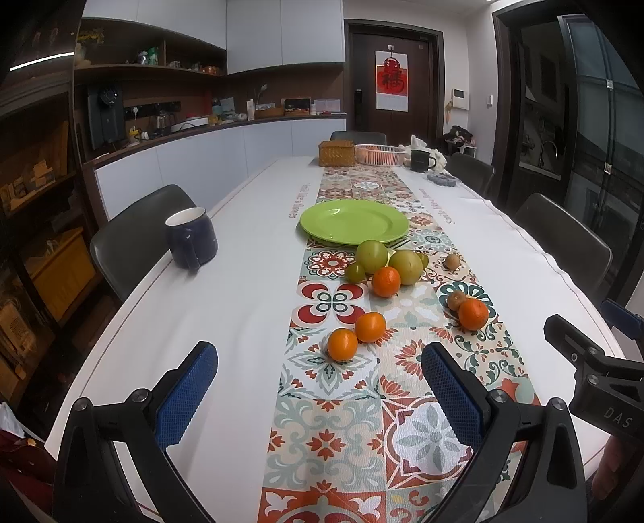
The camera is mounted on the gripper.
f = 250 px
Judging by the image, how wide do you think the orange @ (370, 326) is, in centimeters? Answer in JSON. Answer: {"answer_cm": 3.4}
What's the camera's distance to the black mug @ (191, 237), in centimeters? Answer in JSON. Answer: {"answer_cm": 36.1}
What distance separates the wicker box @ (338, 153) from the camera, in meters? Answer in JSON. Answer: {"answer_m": 0.975}
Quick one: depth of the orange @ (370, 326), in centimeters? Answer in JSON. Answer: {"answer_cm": 25.3}
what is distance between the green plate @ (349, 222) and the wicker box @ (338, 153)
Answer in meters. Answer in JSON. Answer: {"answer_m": 0.620}
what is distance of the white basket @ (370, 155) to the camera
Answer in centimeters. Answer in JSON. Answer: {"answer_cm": 101.0}
